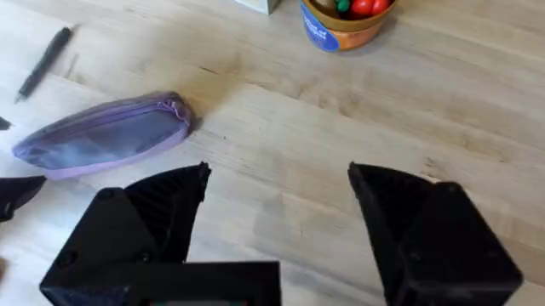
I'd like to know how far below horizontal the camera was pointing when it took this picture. 78°
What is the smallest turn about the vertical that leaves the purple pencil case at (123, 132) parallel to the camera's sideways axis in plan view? 23°
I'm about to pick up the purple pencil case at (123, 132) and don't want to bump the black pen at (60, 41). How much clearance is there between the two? 12.8cm
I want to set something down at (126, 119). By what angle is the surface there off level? 50°
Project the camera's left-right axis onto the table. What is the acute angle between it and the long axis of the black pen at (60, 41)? 61°
